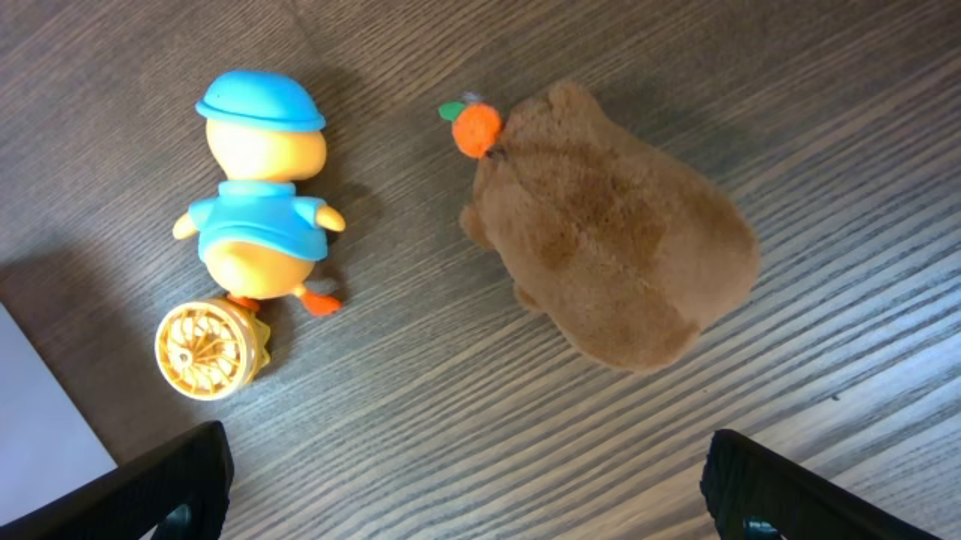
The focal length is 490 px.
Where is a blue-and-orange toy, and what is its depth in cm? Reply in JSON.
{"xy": [259, 224], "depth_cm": 21.0}
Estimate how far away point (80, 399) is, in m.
0.278
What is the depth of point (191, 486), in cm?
8.1
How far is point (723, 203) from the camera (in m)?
0.161
